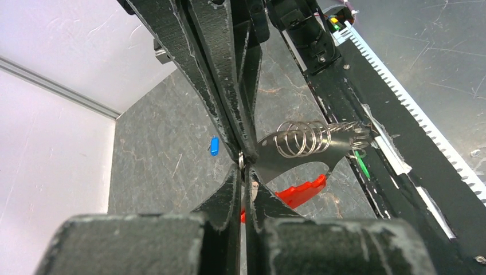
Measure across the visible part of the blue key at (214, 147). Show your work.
True size ≈ 5.1 cm
Endpoints: (214, 136), (214, 156)
Size in pixels = 156 - 136 = 20 px
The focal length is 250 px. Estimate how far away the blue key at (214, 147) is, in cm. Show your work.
Distance from the camera = focal length · true size / size in pixels = 250 · 5.1 / 20 = 63.8 cm
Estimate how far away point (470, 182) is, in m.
0.32
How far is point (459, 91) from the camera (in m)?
0.36
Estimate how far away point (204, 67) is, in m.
0.12
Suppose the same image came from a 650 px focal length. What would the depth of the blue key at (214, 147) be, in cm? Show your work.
Distance from the camera = focal length · true size / size in pixels = 650 · 5.1 / 20 = 165.7 cm
